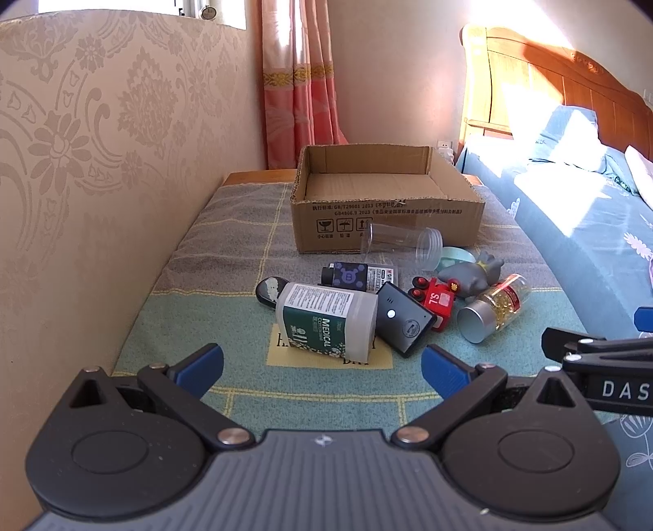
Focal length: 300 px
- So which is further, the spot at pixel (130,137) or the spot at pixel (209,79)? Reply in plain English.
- Between the spot at pixel (130,137) and the spot at pixel (209,79), the greater distance from the camera belongs to the spot at pixel (209,79).
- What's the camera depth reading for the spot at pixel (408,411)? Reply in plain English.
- The z-distance from the camera to the spot at pixel (408,411) is 23.4 cm.
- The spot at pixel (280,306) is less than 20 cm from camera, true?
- Nope
